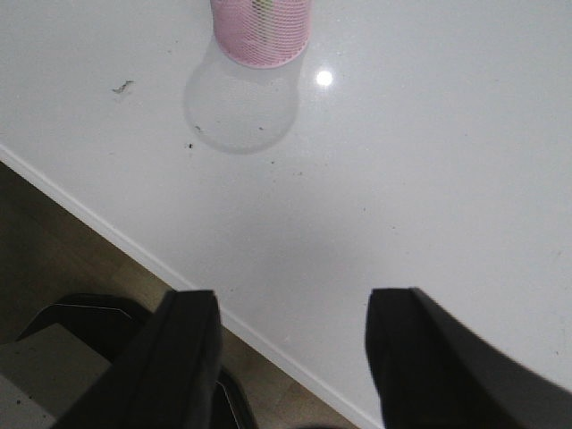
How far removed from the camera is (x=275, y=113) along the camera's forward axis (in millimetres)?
354

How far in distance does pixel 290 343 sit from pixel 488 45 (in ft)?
0.98

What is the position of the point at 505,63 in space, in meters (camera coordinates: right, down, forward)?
(0.189, -0.120, 0.377)

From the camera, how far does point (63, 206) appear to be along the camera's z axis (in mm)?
327

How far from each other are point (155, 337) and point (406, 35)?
1.185 ft

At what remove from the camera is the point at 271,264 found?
1.046 feet

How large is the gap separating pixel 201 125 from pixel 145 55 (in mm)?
79

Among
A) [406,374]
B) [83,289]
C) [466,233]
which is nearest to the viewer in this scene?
[406,374]

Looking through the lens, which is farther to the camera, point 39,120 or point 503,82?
point 503,82

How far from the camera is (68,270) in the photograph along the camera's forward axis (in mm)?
1120

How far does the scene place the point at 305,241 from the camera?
325 mm

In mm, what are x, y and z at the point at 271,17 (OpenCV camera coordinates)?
(-8, -130, 308)

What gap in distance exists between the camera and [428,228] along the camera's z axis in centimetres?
33.2

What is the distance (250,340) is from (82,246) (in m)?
0.97

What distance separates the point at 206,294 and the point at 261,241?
0.21m

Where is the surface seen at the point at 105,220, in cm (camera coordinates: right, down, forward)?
(-13.0, 1.2, 32.4)

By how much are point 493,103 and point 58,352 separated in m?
0.79

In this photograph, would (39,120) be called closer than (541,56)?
Yes

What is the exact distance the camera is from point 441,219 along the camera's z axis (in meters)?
0.33

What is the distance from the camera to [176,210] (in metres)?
0.33

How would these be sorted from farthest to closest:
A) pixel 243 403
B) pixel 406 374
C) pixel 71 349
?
pixel 243 403
pixel 71 349
pixel 406 374

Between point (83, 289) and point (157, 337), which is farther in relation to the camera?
point (83, 289)

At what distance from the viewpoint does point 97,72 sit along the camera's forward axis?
1.174 feet
